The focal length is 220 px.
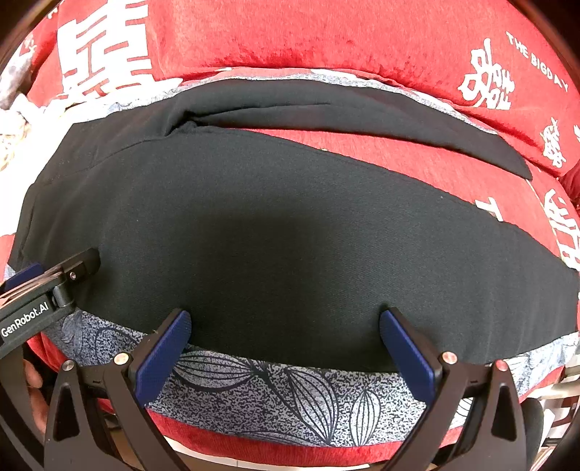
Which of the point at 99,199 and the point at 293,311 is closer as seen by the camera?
the point at 293,311

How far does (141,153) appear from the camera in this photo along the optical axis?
0.491 ft

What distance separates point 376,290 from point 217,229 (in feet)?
0.302

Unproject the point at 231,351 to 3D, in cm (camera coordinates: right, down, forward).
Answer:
(-2.6, 5.1, 9.7)

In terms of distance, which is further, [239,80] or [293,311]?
[239,80]

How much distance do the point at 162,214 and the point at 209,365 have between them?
0.093 metres

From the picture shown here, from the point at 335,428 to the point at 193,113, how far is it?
0.789ft

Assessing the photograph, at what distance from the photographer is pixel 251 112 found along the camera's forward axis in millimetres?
160

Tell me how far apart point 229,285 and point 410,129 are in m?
0.209

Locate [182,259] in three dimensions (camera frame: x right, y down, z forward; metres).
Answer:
(-0.056, 0.008, 0.113)

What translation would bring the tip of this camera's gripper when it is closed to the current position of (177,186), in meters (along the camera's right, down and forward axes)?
(-0.073, -0.076, 0.003)

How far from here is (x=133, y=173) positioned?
14.0cm

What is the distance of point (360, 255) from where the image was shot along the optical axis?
11.5cm

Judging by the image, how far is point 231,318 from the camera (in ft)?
0.336

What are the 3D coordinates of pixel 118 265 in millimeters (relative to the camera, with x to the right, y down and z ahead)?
(-104, 12, 111)

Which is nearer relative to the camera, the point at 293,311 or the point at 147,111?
the point at 293,311

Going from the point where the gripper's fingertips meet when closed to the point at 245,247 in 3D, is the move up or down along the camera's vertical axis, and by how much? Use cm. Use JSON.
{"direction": "up", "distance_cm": 3.6}

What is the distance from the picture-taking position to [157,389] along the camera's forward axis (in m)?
0.063

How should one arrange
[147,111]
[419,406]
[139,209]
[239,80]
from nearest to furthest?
1. [419,406]
2. [139,209]
3. [239,80]
4. [147,111]

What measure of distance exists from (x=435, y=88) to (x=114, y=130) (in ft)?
1.776

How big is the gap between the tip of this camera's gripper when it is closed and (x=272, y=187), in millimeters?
72

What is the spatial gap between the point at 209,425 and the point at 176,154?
0.179 meters

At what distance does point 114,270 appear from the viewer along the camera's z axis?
11.0 cm

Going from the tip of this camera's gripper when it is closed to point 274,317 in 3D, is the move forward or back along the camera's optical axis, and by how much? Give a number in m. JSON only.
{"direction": "back", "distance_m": 0.026}

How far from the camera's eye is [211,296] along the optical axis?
0.349 ft

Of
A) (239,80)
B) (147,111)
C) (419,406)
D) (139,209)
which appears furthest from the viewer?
(147,111)

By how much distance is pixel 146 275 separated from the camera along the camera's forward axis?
0.110 meters
